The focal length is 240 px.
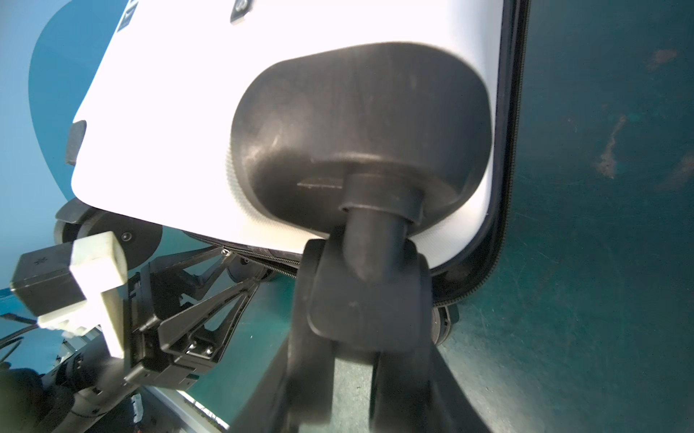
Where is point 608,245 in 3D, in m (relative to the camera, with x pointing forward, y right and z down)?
(0.201, 0.217, 0.032)

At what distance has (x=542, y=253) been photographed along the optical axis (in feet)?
0.717

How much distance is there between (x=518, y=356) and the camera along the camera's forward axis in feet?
0.683

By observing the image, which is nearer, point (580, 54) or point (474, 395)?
point (474, 395)

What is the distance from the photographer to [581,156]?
8.81 inches

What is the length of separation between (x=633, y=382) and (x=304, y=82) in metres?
0.291

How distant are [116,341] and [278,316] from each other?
164 millimetres

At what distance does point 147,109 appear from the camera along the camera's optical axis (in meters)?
0.141

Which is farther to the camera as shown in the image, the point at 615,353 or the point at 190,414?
the point at 190,414

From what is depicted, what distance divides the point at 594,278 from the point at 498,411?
13.1cm

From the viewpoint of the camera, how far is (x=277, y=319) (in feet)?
1.040

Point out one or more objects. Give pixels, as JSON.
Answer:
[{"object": "suitcase wheel", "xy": [369, 300]}]

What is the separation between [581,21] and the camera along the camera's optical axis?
25.1 centimetres

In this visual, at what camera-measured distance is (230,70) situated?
113 millimetres

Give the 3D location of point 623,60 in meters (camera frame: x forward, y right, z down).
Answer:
(0.228, 0.260, -0.128)

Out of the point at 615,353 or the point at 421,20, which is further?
the point at 615,353

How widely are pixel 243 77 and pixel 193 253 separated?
0.702 feet

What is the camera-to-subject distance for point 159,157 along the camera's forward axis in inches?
4.96
